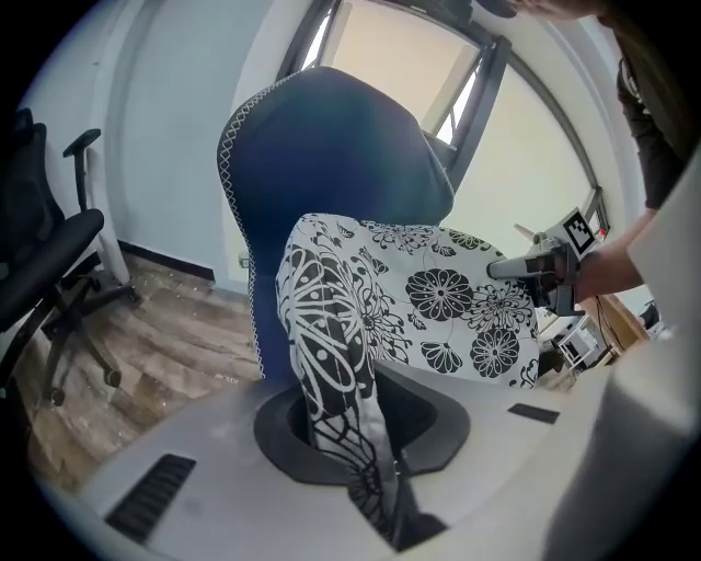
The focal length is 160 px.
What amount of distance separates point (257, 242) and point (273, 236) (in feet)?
0.09

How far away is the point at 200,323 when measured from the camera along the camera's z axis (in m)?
0.53

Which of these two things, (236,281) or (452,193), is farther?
(236,281)

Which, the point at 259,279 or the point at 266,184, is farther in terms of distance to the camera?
the point at 259,279

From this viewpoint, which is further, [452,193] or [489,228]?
[489,228]

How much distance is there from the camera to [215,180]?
1.405 feet

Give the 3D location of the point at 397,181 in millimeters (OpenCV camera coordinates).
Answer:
(87, -187, 283)

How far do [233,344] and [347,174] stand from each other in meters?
0.68

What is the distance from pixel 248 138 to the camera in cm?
12.5

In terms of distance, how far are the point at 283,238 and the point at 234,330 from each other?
1.862ft

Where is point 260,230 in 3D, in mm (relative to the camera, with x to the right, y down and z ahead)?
(-132, -71, 218)

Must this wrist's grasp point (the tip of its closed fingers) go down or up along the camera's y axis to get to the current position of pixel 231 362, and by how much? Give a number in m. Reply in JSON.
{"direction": "down", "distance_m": 0.248}

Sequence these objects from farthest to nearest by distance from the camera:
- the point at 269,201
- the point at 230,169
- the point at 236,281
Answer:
1. the point at 236,281
2. the point at 269,201
3. the point at 230,169

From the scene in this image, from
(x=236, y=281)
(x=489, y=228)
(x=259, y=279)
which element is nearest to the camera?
(x=259, y=279)

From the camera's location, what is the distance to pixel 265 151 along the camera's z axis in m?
0.15

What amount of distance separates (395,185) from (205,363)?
31.14 inches

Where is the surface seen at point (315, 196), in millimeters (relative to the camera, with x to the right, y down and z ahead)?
(-52, -122, 227)

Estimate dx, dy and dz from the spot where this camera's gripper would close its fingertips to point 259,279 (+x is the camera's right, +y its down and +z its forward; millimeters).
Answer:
(-170, -52, 160)

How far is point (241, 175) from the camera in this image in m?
0.15

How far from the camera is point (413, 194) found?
31.1cm

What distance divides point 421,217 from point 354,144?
21.4 centimetres

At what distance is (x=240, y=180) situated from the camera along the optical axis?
0.15m

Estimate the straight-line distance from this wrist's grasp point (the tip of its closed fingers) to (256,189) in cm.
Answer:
21.3

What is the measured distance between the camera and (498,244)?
0.95 meters

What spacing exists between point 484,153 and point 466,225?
0.43 metres

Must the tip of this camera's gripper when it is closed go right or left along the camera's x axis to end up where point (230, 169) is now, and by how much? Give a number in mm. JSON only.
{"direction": "left", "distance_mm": 136}

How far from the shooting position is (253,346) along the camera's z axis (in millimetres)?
559
